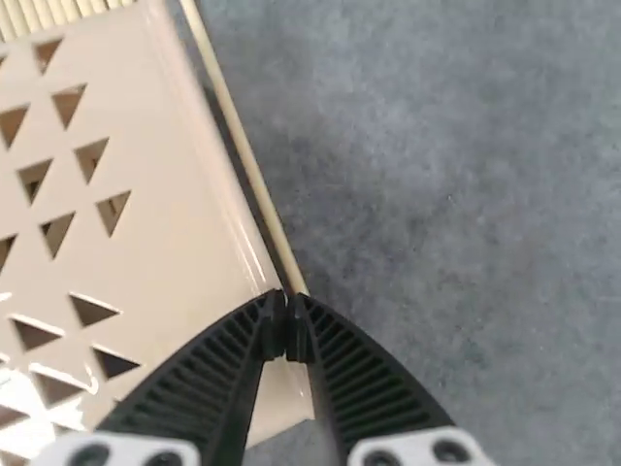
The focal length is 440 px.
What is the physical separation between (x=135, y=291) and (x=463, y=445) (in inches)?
3.48

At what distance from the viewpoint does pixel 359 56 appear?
199 mm

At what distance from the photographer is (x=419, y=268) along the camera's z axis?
20.1 centimetres

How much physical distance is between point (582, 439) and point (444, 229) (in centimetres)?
12.0

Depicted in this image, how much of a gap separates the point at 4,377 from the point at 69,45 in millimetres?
88

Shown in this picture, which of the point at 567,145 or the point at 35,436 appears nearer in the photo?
the point at 35,436

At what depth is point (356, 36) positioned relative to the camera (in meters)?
0.199

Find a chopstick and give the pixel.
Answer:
(247, 156)

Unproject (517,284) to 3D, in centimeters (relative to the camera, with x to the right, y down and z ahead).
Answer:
(9.2, 2.4, 20.4)

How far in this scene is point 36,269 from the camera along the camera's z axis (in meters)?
0.113

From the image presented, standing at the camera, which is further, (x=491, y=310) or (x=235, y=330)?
(x=491, y=310)

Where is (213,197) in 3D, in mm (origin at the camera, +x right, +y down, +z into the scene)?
(-30, -10, 122)

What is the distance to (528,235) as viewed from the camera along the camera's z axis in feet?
0.672

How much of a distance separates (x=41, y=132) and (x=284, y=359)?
0.090 metres

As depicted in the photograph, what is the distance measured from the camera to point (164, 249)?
0.399ft

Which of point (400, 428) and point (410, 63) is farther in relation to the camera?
point (410, 63)

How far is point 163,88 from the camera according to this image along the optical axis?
120mm

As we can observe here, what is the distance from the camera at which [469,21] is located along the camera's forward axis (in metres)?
0.203
